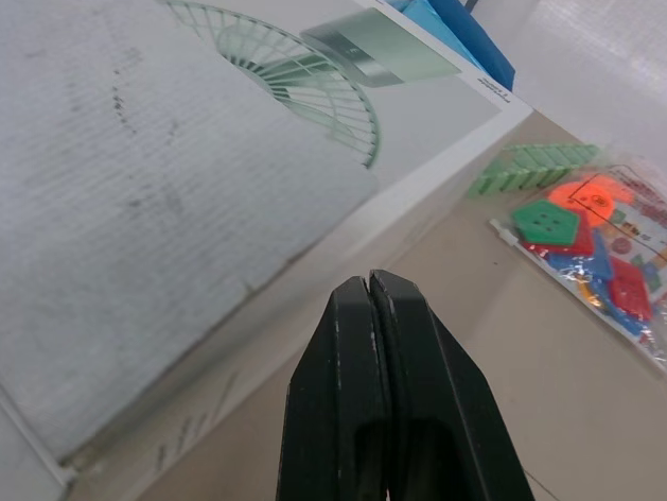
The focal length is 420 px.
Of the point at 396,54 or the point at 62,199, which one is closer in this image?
the point at 62,199

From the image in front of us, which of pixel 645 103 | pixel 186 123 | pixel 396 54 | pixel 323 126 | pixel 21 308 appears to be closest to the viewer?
pixel 21 308

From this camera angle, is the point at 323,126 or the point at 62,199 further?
the point at 323,126

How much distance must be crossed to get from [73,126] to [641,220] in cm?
35.2

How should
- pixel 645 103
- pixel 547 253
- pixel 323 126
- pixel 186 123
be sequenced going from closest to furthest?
pixel 186 123 < pixel 323 126 < pixel 547 253 < pixel 645 103

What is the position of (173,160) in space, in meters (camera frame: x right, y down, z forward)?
(-0.033, -0.019, 0.086)

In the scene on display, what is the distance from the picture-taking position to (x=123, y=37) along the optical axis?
103 mm

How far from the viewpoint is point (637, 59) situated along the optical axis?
47.1 centimetres

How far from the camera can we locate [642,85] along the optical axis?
1.573ft

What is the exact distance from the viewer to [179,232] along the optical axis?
0.254 feet

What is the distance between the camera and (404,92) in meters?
0.172

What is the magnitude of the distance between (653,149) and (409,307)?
0.581 metres

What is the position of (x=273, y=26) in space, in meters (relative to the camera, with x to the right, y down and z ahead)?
(-0.025, -0.091, 0.168)

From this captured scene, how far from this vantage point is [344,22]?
0.192m

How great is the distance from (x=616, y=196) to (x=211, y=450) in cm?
32.6

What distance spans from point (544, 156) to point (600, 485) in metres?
0.246

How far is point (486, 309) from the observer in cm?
23.5

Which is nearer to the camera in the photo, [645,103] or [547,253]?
[547,253]

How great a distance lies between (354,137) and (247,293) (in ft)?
0.247

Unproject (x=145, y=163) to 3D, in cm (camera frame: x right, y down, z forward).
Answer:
(-3.8, -1.8, 8.5)

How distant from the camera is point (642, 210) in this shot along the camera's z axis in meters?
0.308

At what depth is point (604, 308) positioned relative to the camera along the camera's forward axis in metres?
0.260

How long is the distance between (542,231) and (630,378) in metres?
0.102
